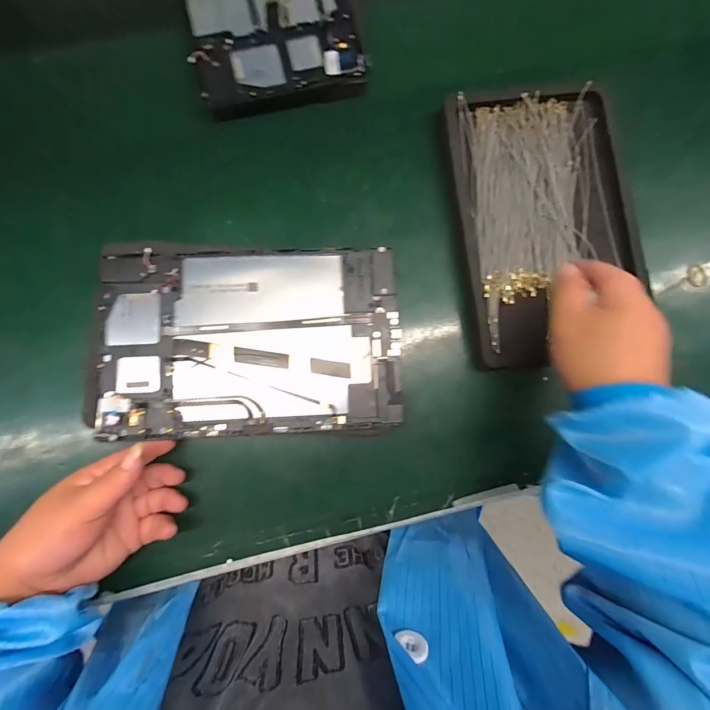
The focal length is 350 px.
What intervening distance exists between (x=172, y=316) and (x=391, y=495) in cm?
23.7

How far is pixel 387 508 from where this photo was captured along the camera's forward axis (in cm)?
30.2

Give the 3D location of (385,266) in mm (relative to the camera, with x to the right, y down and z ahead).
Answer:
(26, -74, 292)

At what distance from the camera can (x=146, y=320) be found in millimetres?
285

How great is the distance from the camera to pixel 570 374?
0.224 m

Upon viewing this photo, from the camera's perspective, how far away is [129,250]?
11.42 inches

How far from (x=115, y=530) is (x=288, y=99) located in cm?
39.0

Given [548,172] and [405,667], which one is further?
[548,172]

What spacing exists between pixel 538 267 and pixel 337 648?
332 mm

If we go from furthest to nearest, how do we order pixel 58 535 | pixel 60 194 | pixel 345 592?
pixel 60 194 > pixel 345 592 > pixel 58 535

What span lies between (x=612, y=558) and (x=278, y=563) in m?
0.245

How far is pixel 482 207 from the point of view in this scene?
31.1 cm

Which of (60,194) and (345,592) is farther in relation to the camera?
(60,194)

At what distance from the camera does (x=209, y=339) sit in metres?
0.286

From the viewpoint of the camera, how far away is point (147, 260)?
0.934ft

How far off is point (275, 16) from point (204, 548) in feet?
1.563

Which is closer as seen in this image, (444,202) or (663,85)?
(444,202)

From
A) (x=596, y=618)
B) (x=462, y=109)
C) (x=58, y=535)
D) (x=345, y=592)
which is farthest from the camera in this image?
(x=462, y=109)

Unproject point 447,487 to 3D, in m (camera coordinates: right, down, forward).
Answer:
(0.080, 0.116, 0.305)

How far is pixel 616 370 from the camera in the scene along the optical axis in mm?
204

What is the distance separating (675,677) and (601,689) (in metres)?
0.033

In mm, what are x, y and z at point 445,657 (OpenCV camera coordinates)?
(50, 167, 194)

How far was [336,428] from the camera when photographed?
0.922 feet
